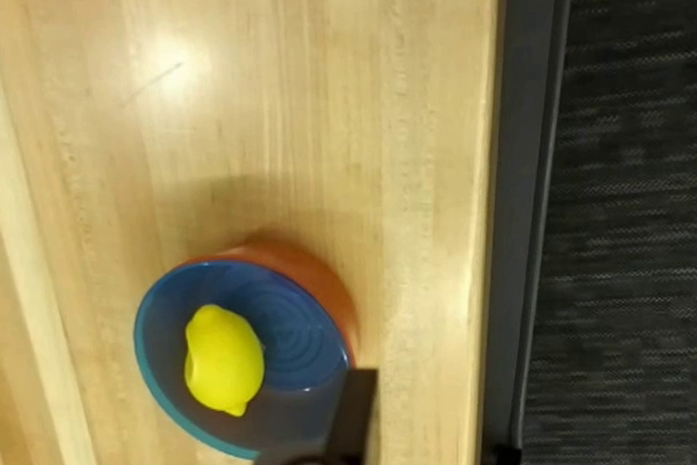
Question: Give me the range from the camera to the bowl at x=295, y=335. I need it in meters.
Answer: It's 0.390 meters away.

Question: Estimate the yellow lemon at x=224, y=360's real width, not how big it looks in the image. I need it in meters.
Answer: About 0.040 meters.

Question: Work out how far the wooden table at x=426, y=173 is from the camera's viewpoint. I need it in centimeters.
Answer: The depth is 36.8 centimeters.

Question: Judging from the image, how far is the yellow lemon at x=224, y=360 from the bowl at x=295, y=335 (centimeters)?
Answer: Somewhere around 3.8 centimeters.

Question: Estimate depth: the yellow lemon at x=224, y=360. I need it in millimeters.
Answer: 376 millimeters from the camera.

